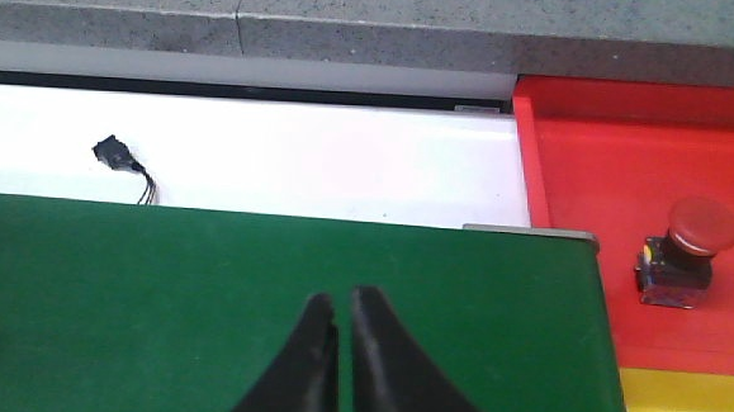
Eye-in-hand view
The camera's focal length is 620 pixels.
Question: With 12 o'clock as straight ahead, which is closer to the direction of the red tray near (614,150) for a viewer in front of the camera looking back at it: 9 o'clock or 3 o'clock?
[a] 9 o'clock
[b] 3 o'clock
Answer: a

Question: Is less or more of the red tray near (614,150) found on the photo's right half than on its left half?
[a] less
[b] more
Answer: b

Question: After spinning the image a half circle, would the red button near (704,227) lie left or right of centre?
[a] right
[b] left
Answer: b

